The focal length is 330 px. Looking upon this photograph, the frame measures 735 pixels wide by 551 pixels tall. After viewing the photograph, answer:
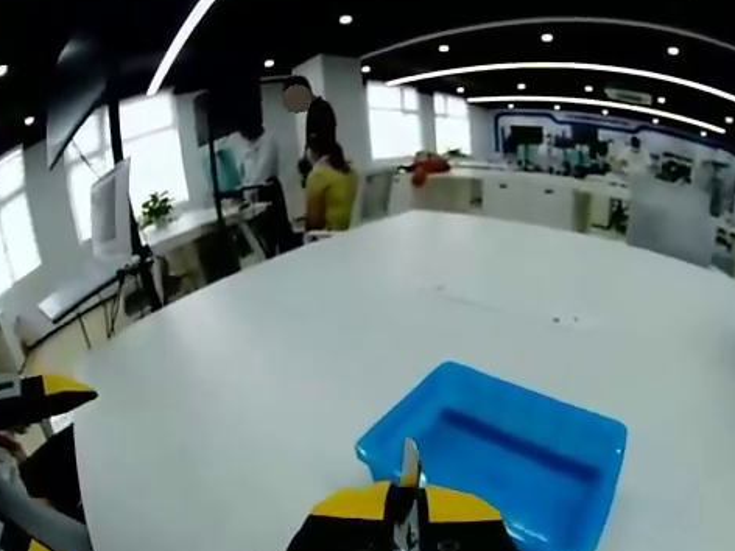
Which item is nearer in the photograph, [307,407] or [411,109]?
[307,407]

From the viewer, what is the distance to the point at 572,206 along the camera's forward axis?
2.097 m

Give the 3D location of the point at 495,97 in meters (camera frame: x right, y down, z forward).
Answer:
(2.185, -3.345, 5.029)

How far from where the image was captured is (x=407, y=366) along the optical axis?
1.164ft

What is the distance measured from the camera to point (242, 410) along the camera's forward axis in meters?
0.315

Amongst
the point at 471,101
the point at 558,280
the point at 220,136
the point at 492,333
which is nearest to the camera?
the point at 492,333

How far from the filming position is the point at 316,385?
344mm

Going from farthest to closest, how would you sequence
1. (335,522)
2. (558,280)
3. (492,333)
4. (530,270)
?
1. (530,270)
2. (558,280)
3. (492,333)
4. (335,522)

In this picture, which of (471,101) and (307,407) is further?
(471,101)

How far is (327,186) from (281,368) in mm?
1552

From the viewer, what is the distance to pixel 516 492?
18.4 centimetres

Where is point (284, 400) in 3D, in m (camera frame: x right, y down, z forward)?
(-0.091, 0.130, 0.323)

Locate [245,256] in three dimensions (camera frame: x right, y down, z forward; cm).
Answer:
(-93.2, -16.8, 238.9)

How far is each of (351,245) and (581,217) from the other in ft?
8.053

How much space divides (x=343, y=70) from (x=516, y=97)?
3.196 m

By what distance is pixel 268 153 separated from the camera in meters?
2.301

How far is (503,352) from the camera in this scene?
35.5 centimetres

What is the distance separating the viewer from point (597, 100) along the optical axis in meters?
3.937

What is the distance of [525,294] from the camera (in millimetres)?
486

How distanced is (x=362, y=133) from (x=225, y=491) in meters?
4.384

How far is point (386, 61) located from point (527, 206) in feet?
11.110

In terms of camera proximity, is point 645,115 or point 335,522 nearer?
point 335,522

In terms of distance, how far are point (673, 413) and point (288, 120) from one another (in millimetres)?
4712
